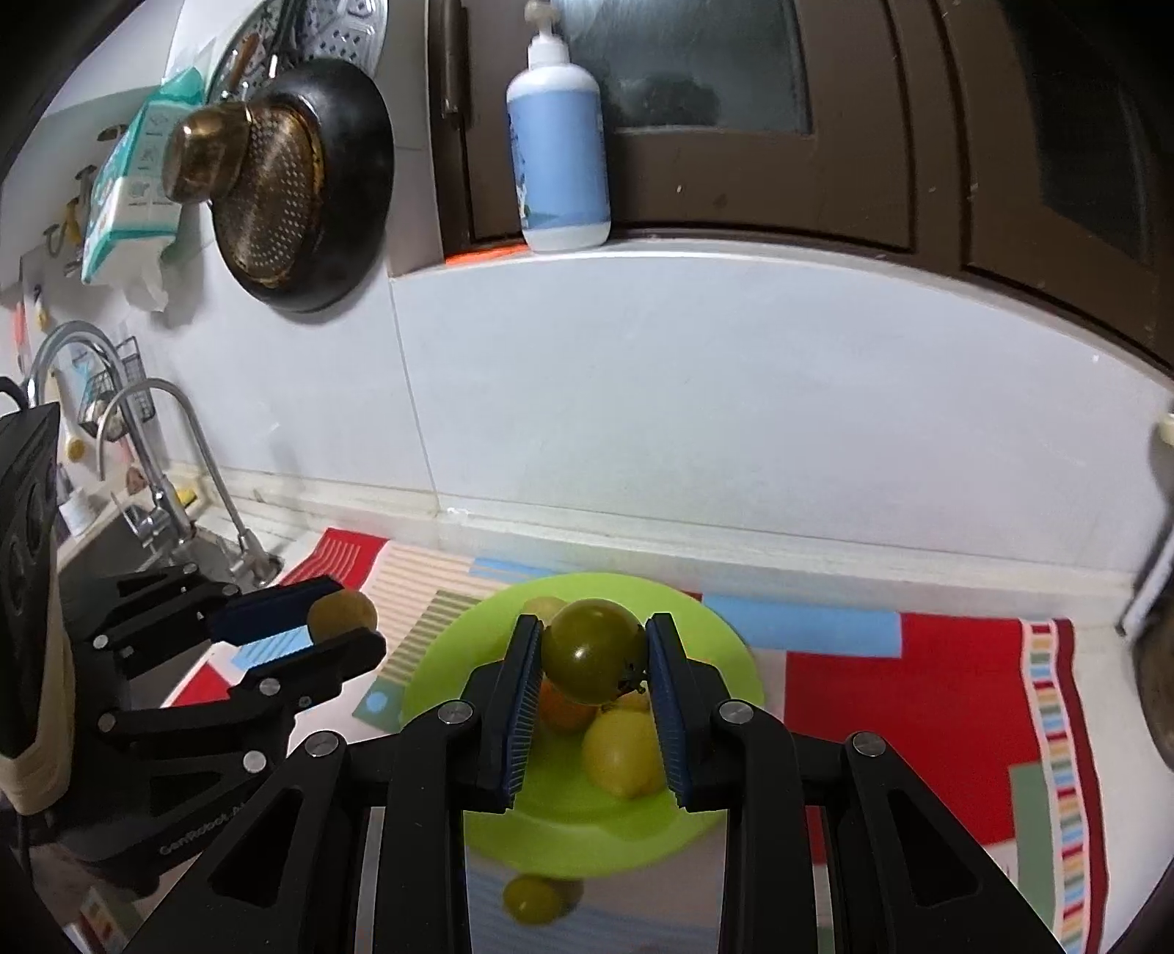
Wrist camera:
The physical width of the green fruit seen at (593, 647) comes out to 0.028 metres.
Given the green plate and the green fruit seen at (593, 647), the farther one from the lens is the green plate.
In the real scene, the green fruit seen at (593, 647) and the green plate seen at (564, 829) are separated by 0.156 metres, point to point.
